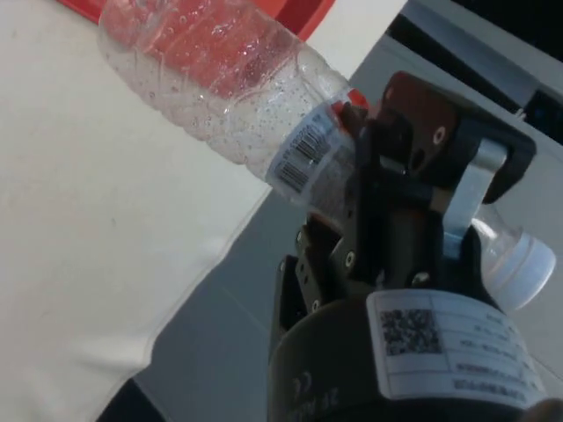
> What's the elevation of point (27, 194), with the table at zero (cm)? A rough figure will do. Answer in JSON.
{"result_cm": 0}
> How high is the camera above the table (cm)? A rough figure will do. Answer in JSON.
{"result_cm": 35}
